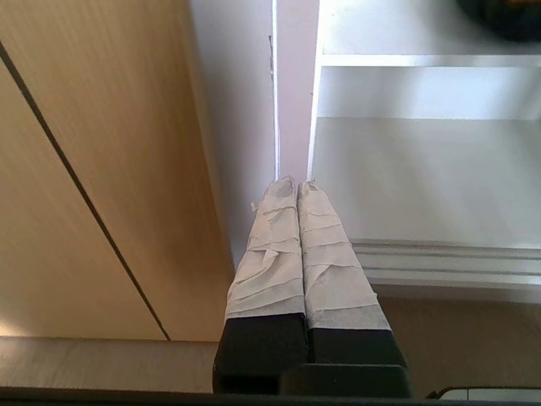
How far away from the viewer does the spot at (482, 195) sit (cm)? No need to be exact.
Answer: Depth: 96 cm.
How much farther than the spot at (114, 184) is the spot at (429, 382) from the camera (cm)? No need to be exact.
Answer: by 33 cm
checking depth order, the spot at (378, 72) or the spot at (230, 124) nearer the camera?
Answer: Going with the spot at (230, 124).
